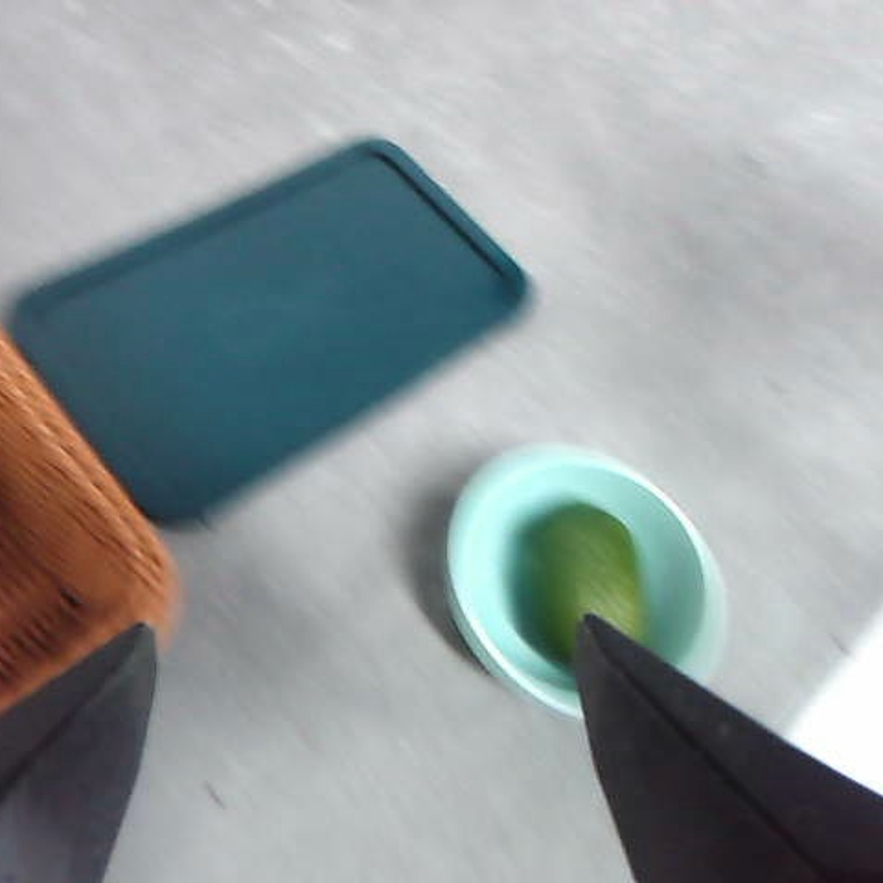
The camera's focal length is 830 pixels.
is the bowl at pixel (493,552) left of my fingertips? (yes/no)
No

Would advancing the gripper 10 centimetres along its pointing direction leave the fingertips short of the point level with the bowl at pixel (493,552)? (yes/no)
Yes

